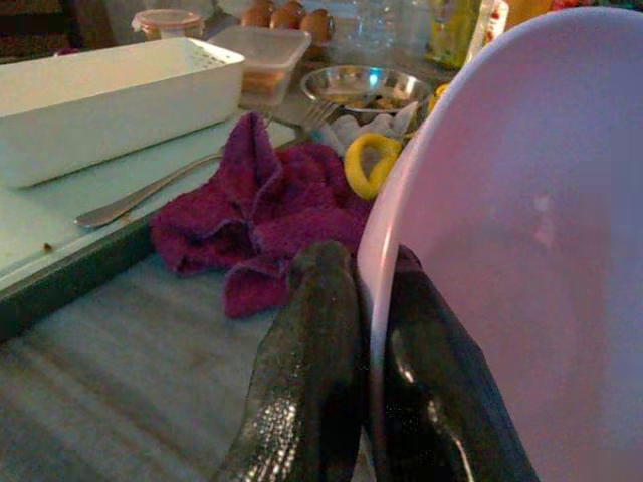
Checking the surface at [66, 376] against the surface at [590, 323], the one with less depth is the surface at [590, 323].
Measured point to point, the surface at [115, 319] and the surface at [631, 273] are 0.220 metres apart.
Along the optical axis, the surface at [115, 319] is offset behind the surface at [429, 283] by 0.129 metres.
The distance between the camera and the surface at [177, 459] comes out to 0.150 metres.
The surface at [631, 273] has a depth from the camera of 0.141 metres.
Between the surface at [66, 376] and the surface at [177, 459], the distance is 0.066 metres.
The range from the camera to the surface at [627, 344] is 0.139 metres.
